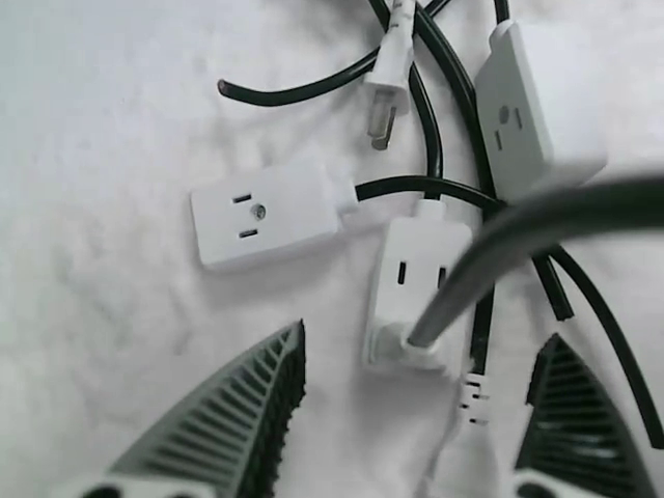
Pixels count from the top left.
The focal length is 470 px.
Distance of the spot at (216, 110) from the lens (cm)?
18.9
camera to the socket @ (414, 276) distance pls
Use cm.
15.7
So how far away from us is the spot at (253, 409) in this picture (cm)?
9.3
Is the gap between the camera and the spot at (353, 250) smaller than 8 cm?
no
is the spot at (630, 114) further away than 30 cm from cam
no
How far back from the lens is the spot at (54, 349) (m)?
0.188
